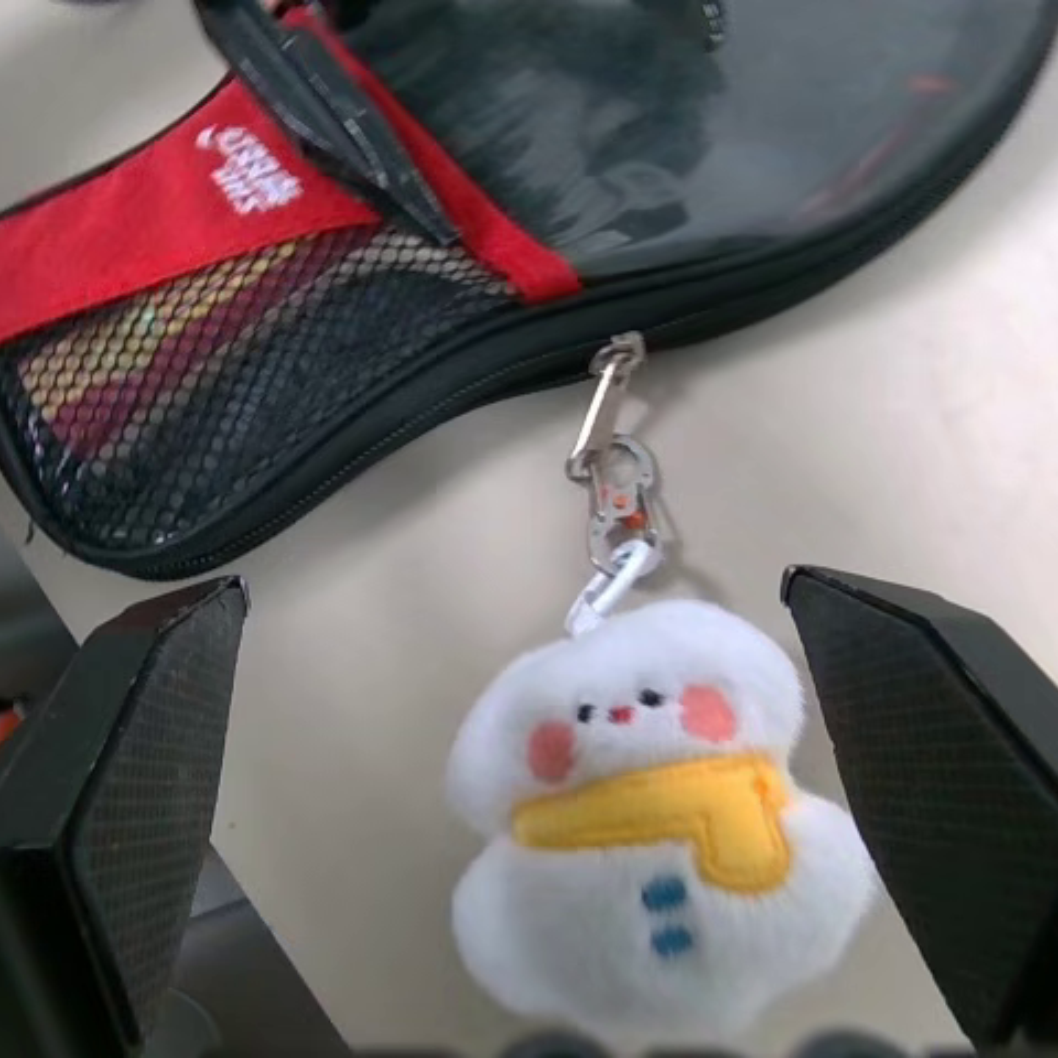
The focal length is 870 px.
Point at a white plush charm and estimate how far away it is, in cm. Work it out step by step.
Pixel: (660, 882)
Endpoints: (456, 910), (788, 778)
Size in the image = sqrt((788 - 456)**2 + (910 - 778)**2) = 357 px
Real size ~ 5.2 cm
Depth = focal length * real size / size in the image = 870 * 5.2 / 357 = 12.7 cm
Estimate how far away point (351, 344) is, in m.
0.18
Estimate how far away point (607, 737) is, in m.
0.12
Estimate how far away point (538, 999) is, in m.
0.12
